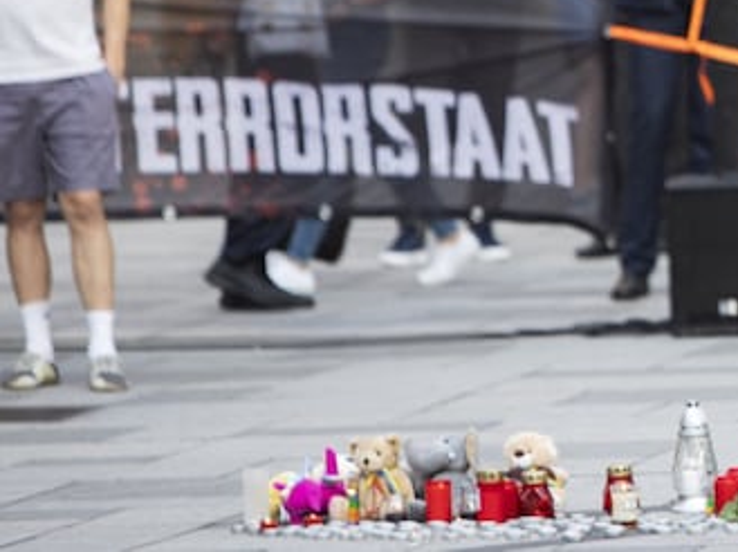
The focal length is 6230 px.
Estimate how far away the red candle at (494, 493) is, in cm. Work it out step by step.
Edge pixels: (496, 471), (496, 523)
True size: about 12.3 cm
Size in pixels = 523 - 471 = 52 px
Distance from the camera = focal length * true size / size in pixels = 6230 * 12.3 / 52 = 1473.6 cm
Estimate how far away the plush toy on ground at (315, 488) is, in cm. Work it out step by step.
Edge pixels: (286, 521), (347, 463)
True size: about 20.4 cm
Size in pixels = sqrt((347 - 286)^2 + (521 - 463)^2) = 84 px
Distance from the camera = focal length * true size / size in pixels = 6230 * 20.4 / 84 = 1513.0 cm
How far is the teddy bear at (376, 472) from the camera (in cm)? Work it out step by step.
Edge pixels: (380, 435), (380, 519)
True size: about 20.4 cm
Size in pixels = 519 - 435 = 84 px
Distance from the camera = focal length * true size / size in pixels = 6230 * 20.4 / 84 = 1513.0 cm
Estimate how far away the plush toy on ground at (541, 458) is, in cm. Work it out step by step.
Edge pixels: (504, 441), (566, 489)
True size: about 18.9 cm
Size in pixels = sqrt((566 - 504)^2 + (489 - 441)^2) = 78 px
Distance from the camera = focal length * true size / size in pixels = 6230 * 18.9 / 78 = 1509.6 cm
